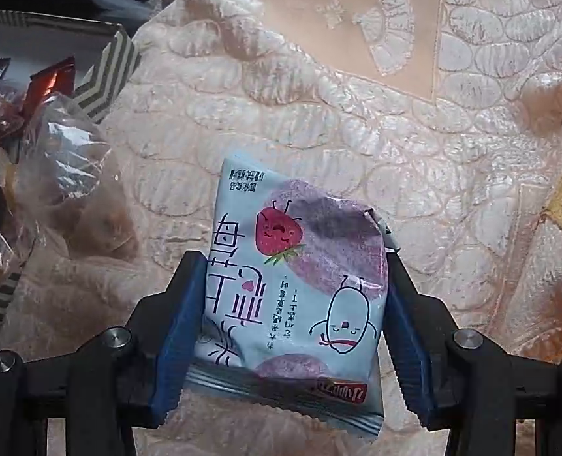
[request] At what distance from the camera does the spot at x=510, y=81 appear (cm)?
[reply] ~23.1 centimetres.
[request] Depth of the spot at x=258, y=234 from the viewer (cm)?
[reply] ~11.4 centimetres.
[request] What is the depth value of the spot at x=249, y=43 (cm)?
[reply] ~23.1 centimetres.
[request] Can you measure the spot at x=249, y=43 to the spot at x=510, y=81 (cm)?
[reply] ~18.0 centimetres.
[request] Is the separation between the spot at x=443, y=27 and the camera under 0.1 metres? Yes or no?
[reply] No.
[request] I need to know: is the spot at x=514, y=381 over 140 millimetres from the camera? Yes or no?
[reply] No.
